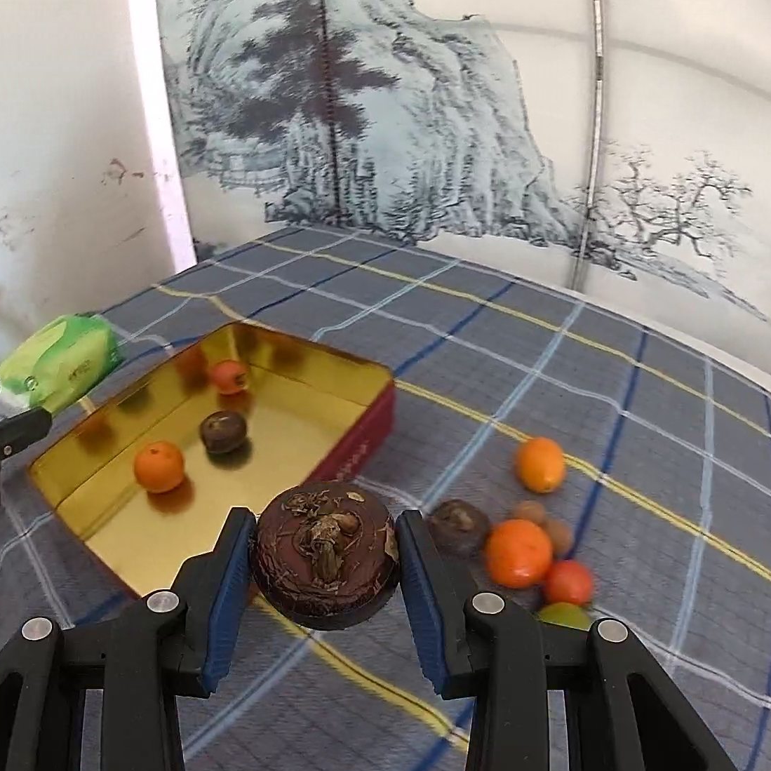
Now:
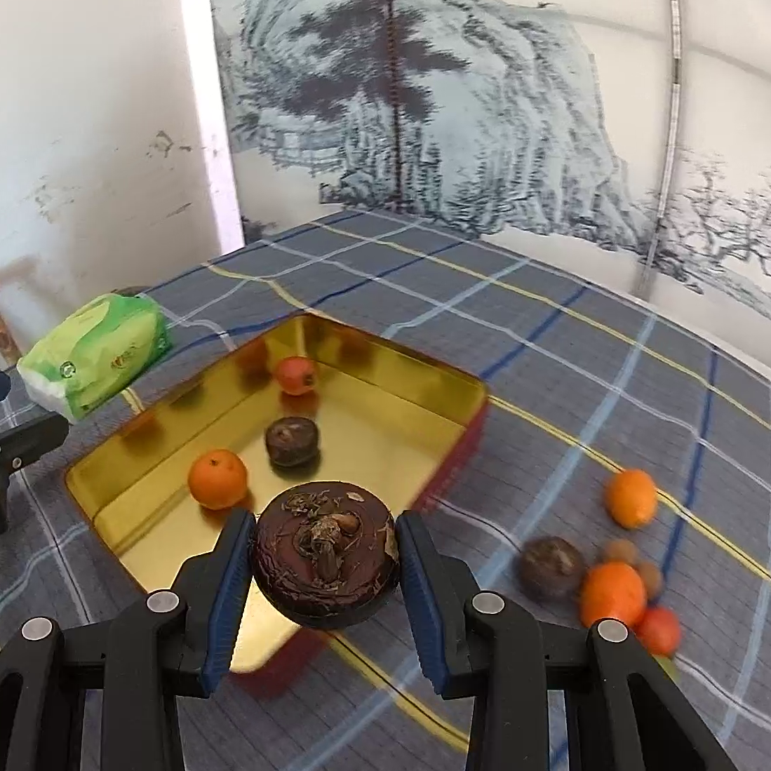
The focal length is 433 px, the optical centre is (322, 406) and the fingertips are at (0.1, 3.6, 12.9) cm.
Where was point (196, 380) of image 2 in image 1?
[140, 384]
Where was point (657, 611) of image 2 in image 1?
[565, 564]
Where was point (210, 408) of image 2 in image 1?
[155, 410]
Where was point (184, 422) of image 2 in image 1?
[133, 423]
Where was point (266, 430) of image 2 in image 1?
[200, 424]
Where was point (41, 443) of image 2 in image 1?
[27, 434]
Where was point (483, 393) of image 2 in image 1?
[388, 379]
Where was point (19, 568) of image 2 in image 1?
out of view
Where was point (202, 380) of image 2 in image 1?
[146, 385]
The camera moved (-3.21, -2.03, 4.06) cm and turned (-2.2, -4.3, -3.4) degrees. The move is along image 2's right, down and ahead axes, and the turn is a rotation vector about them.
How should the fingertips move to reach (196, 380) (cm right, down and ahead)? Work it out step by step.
Match in image 1: (140, 384)
Lens distortion: too large to triangulate
Estimated depth ≈ 30.0 cm
Right of the camera ≈ -9.0 cm
Down from the camera ≈ -1.9 cm
Offset = (right, down, depth) - fingertips = (-9.0, -1.9, 30.0) - (0.1, 3.6, 12.9) = (-9.1, -5.5, 17.1) cm
Between the fingers? no
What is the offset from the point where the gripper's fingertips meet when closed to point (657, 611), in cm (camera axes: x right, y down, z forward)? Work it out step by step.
Match in image 1: (565, 564)
Lens distortion: too large to triangulate
Estimated depth ≈ 16.3 cm
Right of the camera ≈ 18.3 cm
Down from the camera ≈ 11.2 cm
Offset = (right, down, depth) - fingertips = (18.3, 11.2, 16.3) - (0.1, 3.6, 12.9) = (18.2, 7.6, 3.4) cm
Between the fingers? no
